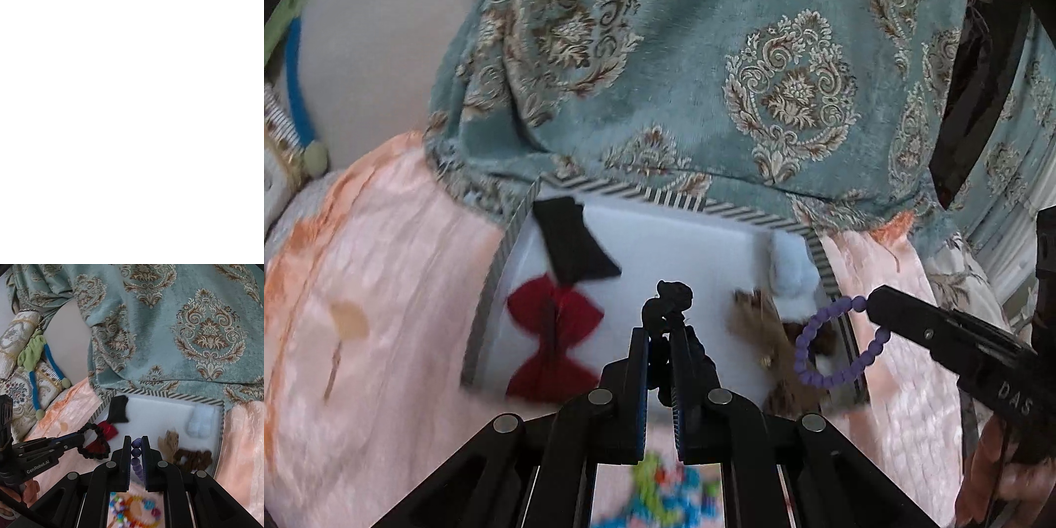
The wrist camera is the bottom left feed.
(1) Which is nearest the camera out of the spot at (73, 387) and the spot at (163, 311)?
(A) the spot at (163, 311) (B) the spot at (73, 387)
Solution: (A) the spot at (163, 311)
(2) i need the depth for the spot at (107, 479)
(A) 4 cm (B) 2 cm (C) 6 cm (D) 1 cm
Solution: (C) 6 cm
(3) What's the camera's distance to the spot at (124, 415)?
(A) 33 cm (B) 16 cm
Solution: (A) 33 cm
(4) Work out how far the spot at (188, 344) is from the camera's viewpoint.
(A) 30 cm (B) 14 cm (C) 64 cm
Solution: (A) 30 cm
(5) Quick one: depth of the spot at (139, 357)?
(A) 40 cm (B) 12 cm (C) 18 cm (D) 27 cm
Solution: (A) 40 cm
